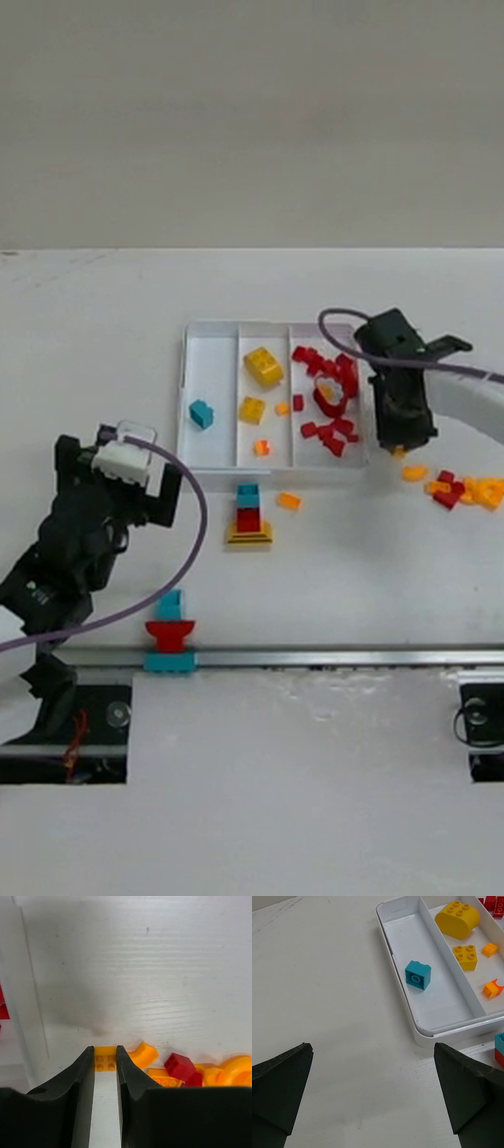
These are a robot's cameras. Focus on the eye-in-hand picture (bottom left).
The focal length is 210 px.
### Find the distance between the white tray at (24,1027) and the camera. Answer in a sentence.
Seen from the camera, the white tray at (24,1027) lies at a depth of 14.3 centimetres.

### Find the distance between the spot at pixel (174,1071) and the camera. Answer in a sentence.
Seen from the camera, the spot at pixel (174,1071) lies at a depth of 18.3 centimetres.

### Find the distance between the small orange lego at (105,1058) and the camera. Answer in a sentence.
Seen from the camera, the small orange lego at (105,1058) lies at a depth of 14.2 centimetres.

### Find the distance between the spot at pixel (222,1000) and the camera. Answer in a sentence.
Seen from the camera, the spot at pixel (222,1000) lies at a depth of 17.3 centimetres.

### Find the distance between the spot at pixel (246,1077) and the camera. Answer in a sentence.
Seen from the camera, the spot at pixel (246,1077) lies at a depth of 20.9 centimetres.

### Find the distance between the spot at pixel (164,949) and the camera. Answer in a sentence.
Seen from the camera, the spot at pixel (164,949) lies at a depth of 14.5 centimetres.

